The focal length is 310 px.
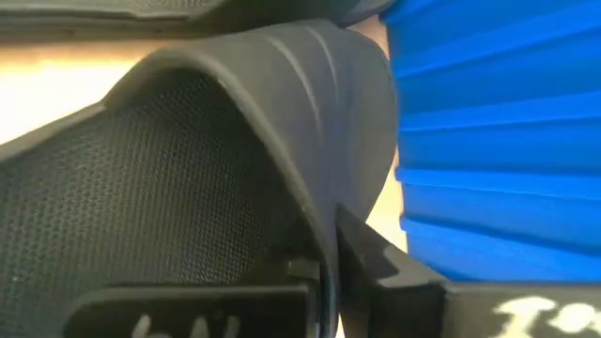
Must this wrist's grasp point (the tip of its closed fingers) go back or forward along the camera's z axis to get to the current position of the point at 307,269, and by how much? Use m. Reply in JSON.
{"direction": "back", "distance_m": 0.050}

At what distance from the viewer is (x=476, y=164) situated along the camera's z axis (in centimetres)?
17.0

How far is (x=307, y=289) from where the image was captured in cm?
3.5

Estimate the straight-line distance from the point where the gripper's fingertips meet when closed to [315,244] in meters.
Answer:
0.039

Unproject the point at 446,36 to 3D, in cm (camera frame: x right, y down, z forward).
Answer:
(8.5, -7.7, 17.4)

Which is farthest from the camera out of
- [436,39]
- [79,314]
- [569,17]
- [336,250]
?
[436,39]

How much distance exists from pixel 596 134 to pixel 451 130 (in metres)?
0.066

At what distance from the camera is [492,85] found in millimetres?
156

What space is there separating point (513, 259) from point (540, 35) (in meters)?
0.111

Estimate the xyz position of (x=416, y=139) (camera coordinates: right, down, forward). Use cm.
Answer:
(7.9, -1.9, 20.5)

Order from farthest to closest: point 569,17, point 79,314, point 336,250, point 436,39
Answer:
point 436,39 → point 569,17 → point 336,250 → point 79,314

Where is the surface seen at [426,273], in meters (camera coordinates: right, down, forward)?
(0.025, 0.021, 0.059)

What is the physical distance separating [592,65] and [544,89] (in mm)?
18

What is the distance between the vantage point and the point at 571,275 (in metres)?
0.136

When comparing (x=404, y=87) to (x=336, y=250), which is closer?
(x=336, y=250)

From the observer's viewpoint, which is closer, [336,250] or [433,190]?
[336,250]

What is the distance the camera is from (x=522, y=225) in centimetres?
15.3

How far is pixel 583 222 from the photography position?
13.2 cm

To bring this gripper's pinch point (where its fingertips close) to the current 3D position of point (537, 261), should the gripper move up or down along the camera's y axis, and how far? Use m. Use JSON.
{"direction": "down", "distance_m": 0.028}

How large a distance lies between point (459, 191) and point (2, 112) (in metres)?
0.236

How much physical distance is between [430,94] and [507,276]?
113 millimetres

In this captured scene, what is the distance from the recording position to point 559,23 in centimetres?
12.9

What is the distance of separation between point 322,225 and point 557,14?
0.460 ft

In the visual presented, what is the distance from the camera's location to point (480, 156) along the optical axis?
0.548 feet

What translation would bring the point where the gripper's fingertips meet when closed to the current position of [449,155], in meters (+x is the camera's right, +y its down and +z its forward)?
(0.081, -0.026, 0.075)

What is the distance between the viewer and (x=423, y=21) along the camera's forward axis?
18.6 centimetres

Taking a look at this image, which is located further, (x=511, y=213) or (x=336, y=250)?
(x=511, y=213)
